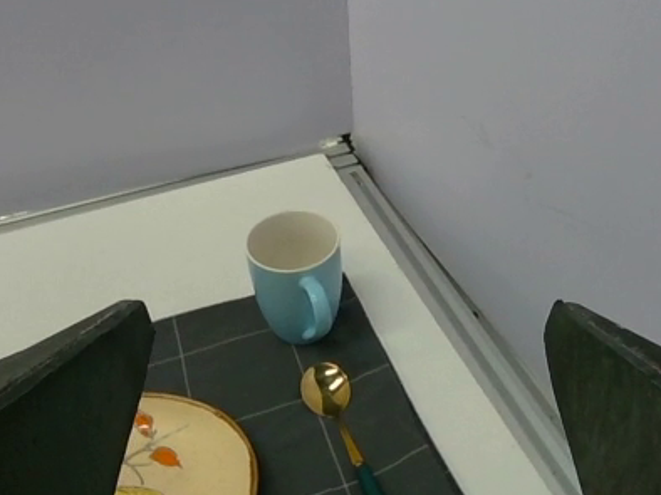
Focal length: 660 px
Estimate, in the real 3D scene, the distance from the surface at x=304, y=250 to the surface at x=442, y=400. (Unit: centimeters) Return JSON. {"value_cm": 17.7}
How far does the spoon near x=363, y=475 lie from the point of view of this shot? (Unit: centimeters) Return JSON. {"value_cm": 49.3}
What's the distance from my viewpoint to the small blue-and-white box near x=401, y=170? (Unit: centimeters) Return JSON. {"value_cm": null}
